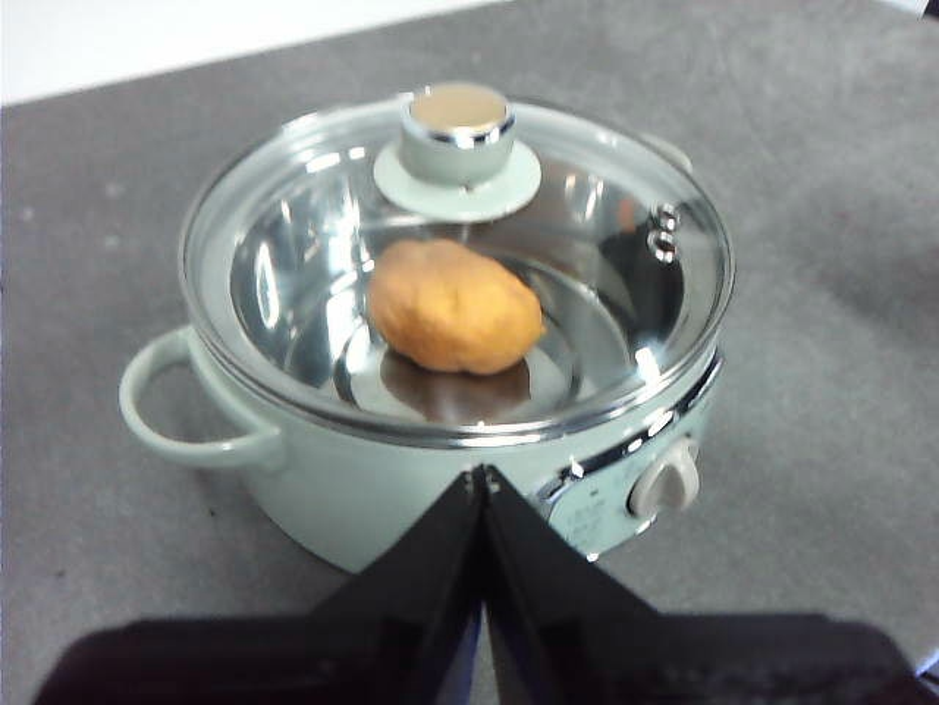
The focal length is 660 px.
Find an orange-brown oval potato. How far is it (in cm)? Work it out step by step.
Position in the image: (448, 307)
Opposite edges: (372, 275), (532, 346)
Size in the image = √((532 - 372)² + (346 - 275)²) = 175 px
Physical size ≈ 8.9 cm
Distance = focal length · physical size / size in the image = 660 · 8.9 / 175 = 33.6 cm
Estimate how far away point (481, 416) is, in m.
0.35
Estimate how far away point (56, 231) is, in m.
0.51
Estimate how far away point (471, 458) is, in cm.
23.1
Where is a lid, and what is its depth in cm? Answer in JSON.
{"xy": [624, 329], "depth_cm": 36.2}
